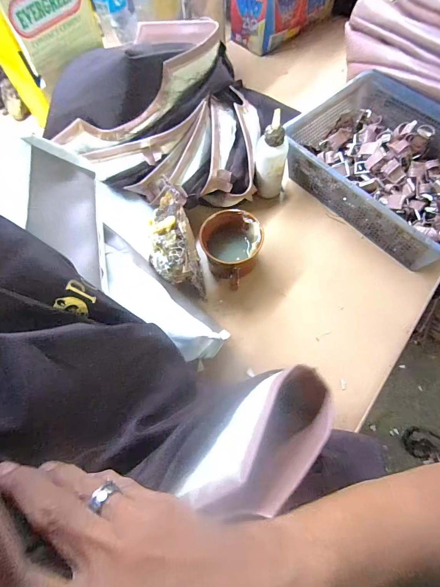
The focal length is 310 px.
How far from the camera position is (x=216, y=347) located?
419mm

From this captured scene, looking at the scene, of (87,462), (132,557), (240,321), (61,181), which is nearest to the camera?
(132,557)

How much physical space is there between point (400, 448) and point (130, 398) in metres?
1.153

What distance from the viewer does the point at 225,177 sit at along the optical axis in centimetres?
45.9

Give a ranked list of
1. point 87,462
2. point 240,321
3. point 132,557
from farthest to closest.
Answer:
point 240,321 > point 87,462 > point 132,557

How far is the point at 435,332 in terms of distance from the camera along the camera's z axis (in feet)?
3.528

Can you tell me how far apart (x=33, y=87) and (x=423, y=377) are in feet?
4.499

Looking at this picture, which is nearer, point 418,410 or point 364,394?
point 364,394

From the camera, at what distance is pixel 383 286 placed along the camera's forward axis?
455mm

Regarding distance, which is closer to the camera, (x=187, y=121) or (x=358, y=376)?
(x=358, y=376)

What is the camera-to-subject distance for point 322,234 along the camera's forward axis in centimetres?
49.7

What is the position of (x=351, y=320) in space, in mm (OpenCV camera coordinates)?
(187, 39, 438)

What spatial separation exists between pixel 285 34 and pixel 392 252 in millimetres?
564

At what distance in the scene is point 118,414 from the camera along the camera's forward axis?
0.220 m

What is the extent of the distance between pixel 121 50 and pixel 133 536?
51.2cm

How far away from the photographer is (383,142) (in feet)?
1.580

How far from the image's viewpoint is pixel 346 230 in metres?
0.498

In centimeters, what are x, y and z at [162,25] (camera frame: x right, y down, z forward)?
(-9.8, -45.5, 52.3)

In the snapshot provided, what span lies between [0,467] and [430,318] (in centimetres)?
122.1

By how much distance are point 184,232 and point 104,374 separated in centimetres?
20.2

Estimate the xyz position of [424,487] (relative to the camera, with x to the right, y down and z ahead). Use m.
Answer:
(0.139, 0.132, 0.209)

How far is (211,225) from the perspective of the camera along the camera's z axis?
0.434 meters
